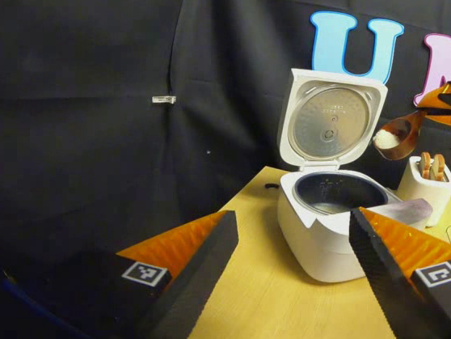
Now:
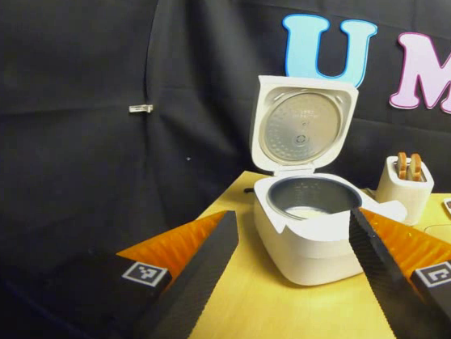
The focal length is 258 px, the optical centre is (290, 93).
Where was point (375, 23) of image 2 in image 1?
[402, 22]
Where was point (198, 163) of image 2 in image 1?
[218, 157]
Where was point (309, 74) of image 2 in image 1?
[336, 70]
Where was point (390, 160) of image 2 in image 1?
[413, 160]
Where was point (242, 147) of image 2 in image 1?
[266, 142]
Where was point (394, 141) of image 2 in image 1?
[418, 141]
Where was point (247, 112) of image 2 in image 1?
[273, 107]
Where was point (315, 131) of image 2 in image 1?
[343, 127]
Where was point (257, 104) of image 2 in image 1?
[289, 97]
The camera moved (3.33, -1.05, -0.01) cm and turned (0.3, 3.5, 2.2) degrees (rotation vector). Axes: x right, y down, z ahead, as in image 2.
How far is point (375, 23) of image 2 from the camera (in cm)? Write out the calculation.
Same point in image 1: (402, 22)
Lens distortion: too large to triangulate
Depth ≈ 83.7 cm
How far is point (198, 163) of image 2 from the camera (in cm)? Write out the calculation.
Same point in image 1: (218, 157)
Lens distortion: too large to triangulate
Depth ≈ 94.5 cm
